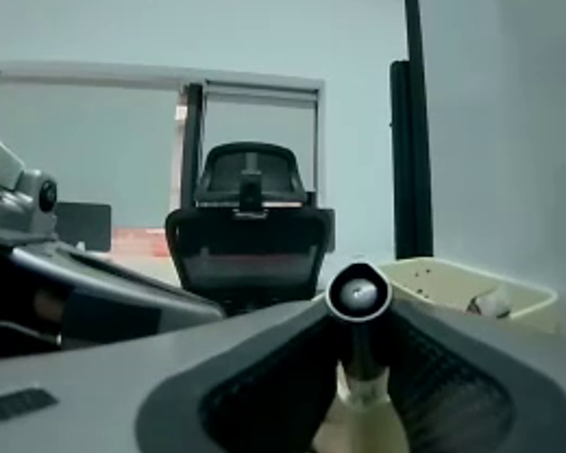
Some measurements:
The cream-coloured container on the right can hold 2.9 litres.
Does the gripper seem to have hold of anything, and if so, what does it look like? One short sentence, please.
Yes, it seems to have hold of a dark, slim object with a pale-rimmed end.
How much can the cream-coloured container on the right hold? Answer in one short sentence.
It can hold 2.9 litres.
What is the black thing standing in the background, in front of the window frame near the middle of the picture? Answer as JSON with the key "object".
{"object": "office chair"}
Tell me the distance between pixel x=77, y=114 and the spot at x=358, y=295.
Approximately 229 cm.
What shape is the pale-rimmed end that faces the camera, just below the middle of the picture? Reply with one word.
Round
